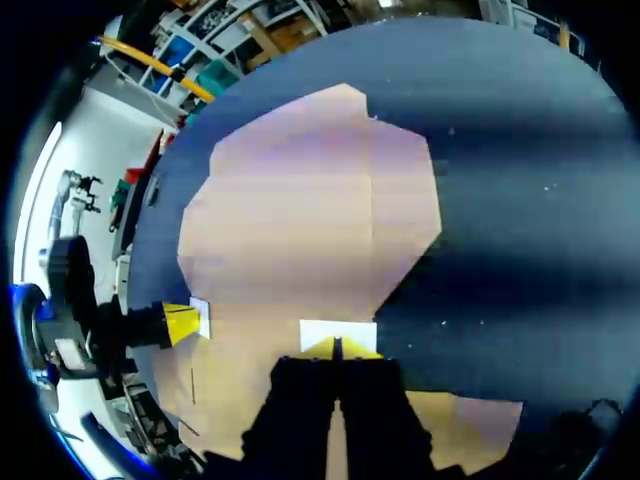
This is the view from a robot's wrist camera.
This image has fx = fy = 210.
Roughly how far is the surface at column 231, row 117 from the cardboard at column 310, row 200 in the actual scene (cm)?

My estimate is 24.0 cm.

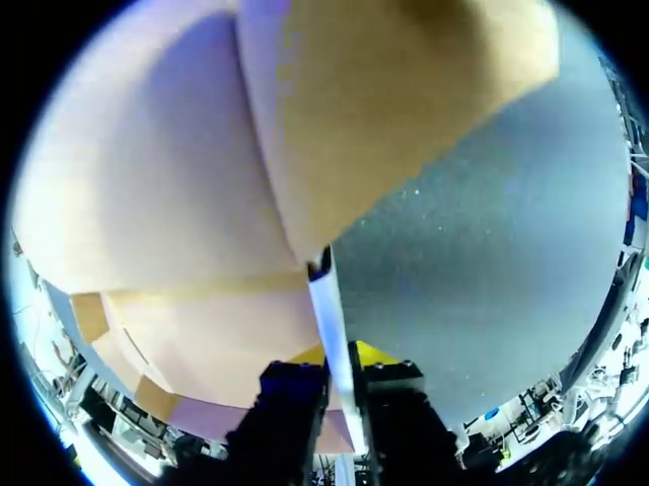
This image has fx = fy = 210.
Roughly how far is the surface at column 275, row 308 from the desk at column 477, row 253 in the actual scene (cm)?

My estimate is 10.4 cm.

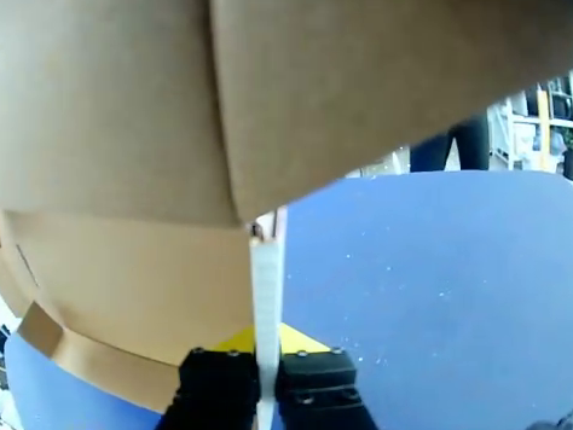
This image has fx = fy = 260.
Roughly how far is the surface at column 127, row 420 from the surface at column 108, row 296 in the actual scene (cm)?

My estimate is 15.6 cm.

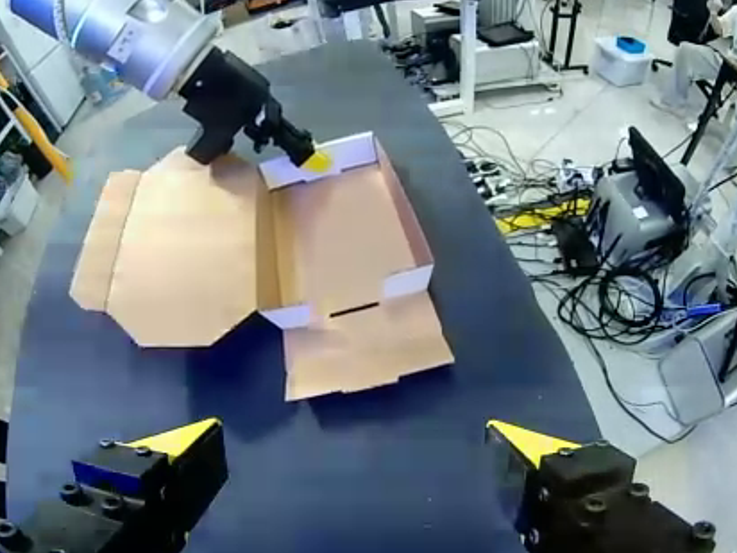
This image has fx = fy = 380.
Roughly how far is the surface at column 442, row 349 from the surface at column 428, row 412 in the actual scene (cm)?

My estimate is 5.3 cm.

